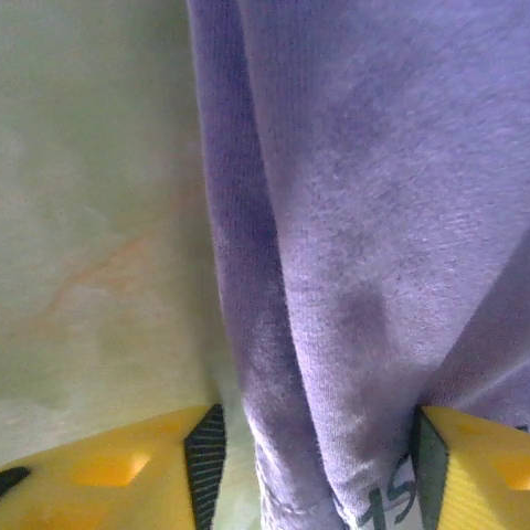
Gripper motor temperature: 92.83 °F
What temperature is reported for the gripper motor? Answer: 92.83 °F
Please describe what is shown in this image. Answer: A purple fabric item with some dark markings near its lower edge lies on a pale, mottled greenish surface, with the two yellow, dark-padded fingers of a gripper positioned at the bottom of the view.
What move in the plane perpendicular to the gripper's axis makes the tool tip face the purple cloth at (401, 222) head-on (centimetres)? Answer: 1.5 to the right, 4.0 up
